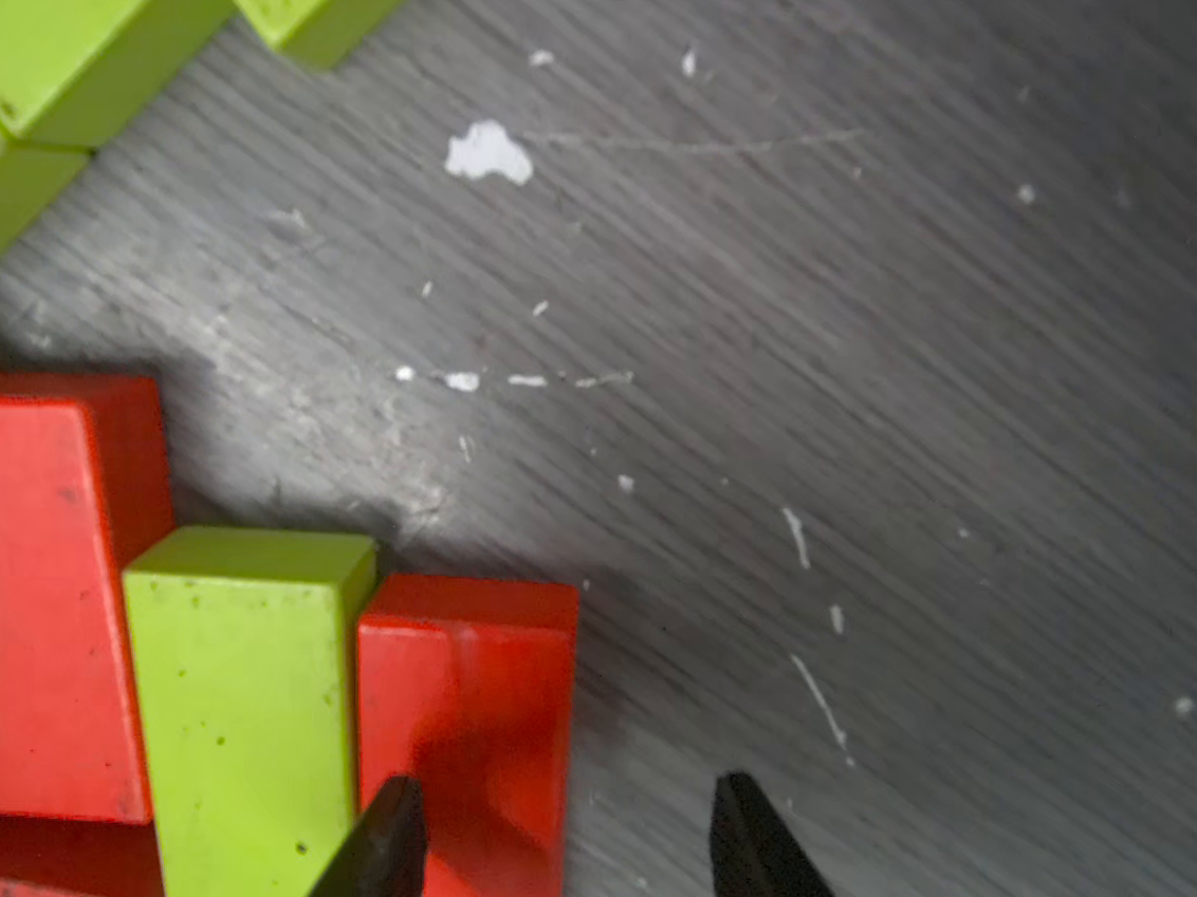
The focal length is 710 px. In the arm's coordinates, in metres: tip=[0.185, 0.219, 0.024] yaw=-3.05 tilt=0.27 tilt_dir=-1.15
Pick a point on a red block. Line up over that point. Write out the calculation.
Red block: pixel (481, 696)
Spot straight below the gripper: (595, 741)
Offset right in the image ~ -0.015 m
Offset up in the image ~ 0.015 m
Image right, in the arm's axes = (cos(yaw), sin(yaw)) = (cos(-3.05), sin(-3.05)) = (-0.996, -0.091)
Image up, in the arm's axes = (-sin(yaw), cos(yaw)) = (0.091, -0.996)
Move = offset right * image right + offset up * image up = -0.015 * (-0.996, -0.091) + 0.015 * (0.091, -0.996) = (0.016, -0.014) m
New position = tip + move = (0.185, 0.219) + (0.016, -0.014) = (0.201, 0.205) m
Distance to move = sqrt(0.016**2 + (-0.014)**2) = 0.021 m
Lined up before moving (within 0.02 m)? 0.021 >= 0.02, so no
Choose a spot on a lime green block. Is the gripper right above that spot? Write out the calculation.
Lime green block: pixel (250, 730)
Spot straight below the gripper: (595, 741)
Offset right in the image ~ -0.045 m
Offset up in the image ~ 0.009 m
Image right, in the arm's axes = (cos(yaw), sin(yaw)) = (cos(-3.05), sin(-3.05)) = (-0.996, -0.091)
Image up, in the arm's axes = (-sin(yaw), cos(yaw)) = (0.091, -0.996)
Move = offset right * image right + offset up * image up = -0.045 * (-0.996, -0.091) + 0.009 * (0.091, -0.996) = (0.046, -0.005) m
New position = tip + move = (0.185, 0.219) + (0.046, -0.005) = (0.231, 0.214) m
Distance to move = sqrt(0.046**2 + (-0.005)**2) = 0.046 m
Lined up (within 0.02 m)? 0.046 >= 0.02, so no
